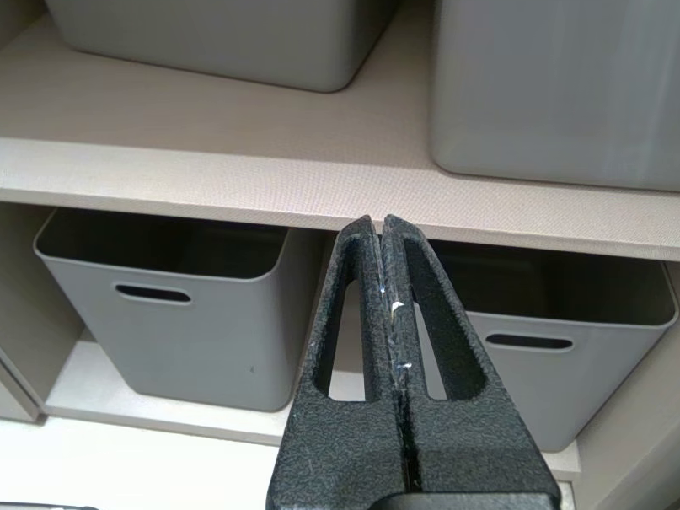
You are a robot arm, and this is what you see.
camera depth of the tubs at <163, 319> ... 56.6 centimeters
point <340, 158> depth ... 45.2 centimeters
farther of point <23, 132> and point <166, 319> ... point <166, 319>
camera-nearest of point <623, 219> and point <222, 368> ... point <623, 219>
